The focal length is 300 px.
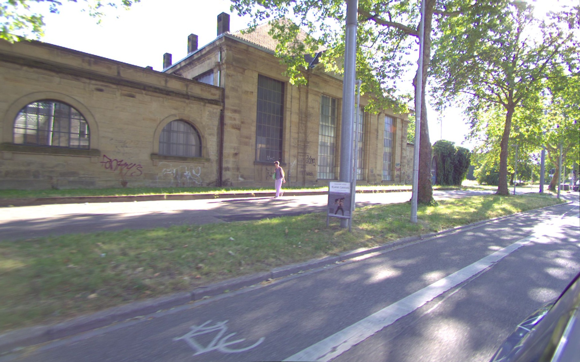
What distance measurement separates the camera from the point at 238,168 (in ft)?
56.8

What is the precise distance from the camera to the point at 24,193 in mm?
9451

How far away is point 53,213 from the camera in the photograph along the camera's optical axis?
7.70m

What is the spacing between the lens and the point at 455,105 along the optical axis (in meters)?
27.1

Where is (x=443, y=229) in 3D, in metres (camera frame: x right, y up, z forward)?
(4.66, -1.49, 8.88)

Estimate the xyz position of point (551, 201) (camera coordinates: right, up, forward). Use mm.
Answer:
(18174, -1560, 20548)

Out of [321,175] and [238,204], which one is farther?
[321,175]

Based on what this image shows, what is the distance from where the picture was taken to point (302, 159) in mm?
20897

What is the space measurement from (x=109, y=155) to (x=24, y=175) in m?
2.88

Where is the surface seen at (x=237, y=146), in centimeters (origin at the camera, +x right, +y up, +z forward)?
(-280, 171, 1719)

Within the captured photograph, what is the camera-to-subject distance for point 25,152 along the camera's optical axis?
11053mm

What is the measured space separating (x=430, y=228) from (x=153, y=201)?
9045mm

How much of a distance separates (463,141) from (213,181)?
145 ft

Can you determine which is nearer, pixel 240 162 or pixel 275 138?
pixel 240 162

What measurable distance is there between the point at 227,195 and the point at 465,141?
1813 inches

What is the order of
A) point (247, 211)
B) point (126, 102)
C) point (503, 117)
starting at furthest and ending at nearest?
point (503, 117)
point (126, 102)
point (247, 211)

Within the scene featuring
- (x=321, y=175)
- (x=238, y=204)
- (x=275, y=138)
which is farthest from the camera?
(x=321, y=175)

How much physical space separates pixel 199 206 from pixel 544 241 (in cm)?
972

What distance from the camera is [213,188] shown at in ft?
48.2

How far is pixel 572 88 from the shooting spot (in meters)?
21.0

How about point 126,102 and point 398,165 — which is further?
point 398,165

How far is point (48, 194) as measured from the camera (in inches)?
377

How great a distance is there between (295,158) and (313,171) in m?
1.71
